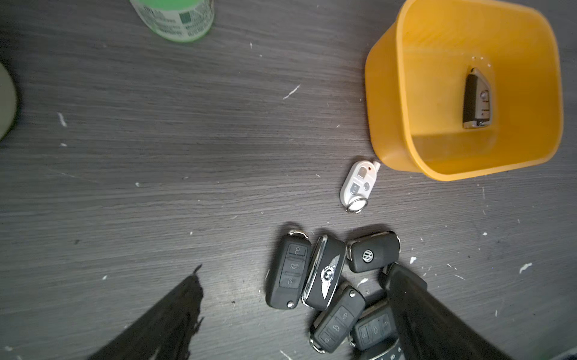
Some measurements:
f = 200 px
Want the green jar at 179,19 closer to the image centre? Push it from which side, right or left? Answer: left
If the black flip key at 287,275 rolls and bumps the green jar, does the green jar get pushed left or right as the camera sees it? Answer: left
